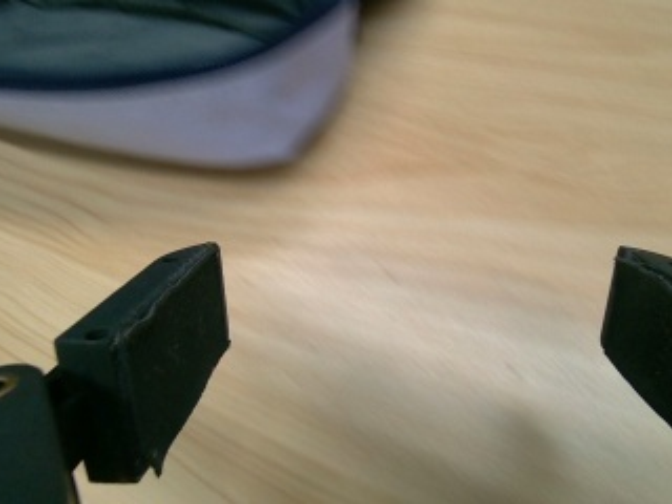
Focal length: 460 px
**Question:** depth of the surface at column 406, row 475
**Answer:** About 113 mm

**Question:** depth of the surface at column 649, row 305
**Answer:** About 78 mm

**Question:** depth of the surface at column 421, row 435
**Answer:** About 118 mm

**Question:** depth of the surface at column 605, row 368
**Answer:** About 120 mm

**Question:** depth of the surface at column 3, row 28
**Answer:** About 242 mm

